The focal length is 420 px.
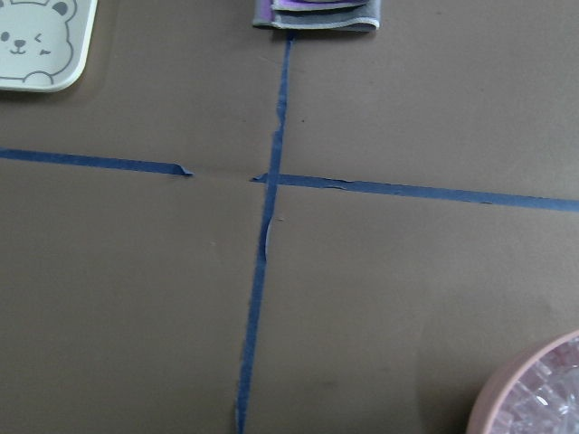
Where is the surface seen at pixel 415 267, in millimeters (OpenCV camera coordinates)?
(108, 45, 362)

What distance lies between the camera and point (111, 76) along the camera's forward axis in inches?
15.91

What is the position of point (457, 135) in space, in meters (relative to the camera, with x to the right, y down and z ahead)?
(0.152, -0.073, 0.381)

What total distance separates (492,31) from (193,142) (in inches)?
11.93

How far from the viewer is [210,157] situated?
15.20 inches

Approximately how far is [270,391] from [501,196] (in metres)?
0.262

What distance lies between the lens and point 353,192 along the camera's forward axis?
375 mm

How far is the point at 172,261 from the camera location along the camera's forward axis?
371mm

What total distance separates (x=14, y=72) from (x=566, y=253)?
1.765 feet

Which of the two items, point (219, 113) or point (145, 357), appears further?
point (219, 113)

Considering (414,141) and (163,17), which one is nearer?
(414,141)

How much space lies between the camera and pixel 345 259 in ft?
1.199

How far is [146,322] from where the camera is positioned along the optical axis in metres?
0.363

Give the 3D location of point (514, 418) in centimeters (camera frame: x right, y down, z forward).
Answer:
(15.4, 13.9, 28.6)

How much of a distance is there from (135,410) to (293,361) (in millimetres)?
139

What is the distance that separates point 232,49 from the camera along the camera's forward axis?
1.327ft

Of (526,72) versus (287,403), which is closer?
(287,403)

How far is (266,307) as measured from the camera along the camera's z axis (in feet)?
1.184

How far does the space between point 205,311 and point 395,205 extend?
19.1 centimetres

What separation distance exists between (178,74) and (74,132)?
0.369 feet

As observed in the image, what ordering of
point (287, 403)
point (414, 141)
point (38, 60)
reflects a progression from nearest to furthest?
point (287, 403)
point (414, 141)
point (38, 60)

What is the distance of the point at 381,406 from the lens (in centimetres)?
34.3

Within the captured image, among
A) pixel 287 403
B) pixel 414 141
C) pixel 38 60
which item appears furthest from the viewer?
pixel 38 60
